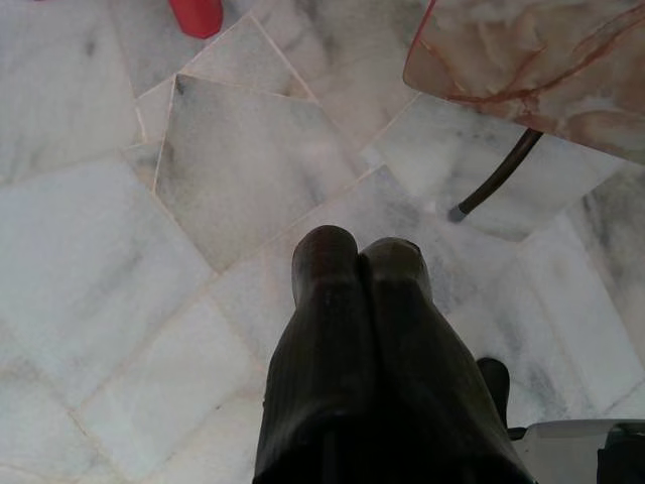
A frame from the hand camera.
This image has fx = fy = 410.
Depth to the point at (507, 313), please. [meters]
0.670 m
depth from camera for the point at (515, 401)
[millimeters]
653 mm
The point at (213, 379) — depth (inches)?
24.7 in
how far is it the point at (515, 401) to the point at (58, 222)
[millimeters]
777 mm
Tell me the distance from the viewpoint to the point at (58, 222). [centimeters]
64.5 cm
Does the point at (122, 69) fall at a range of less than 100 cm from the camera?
yes
